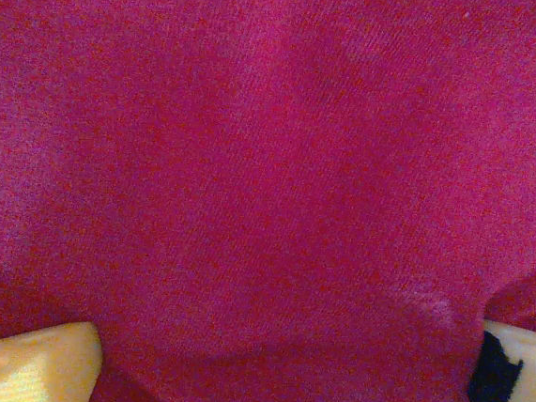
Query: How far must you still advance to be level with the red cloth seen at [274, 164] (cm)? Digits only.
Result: 0.9
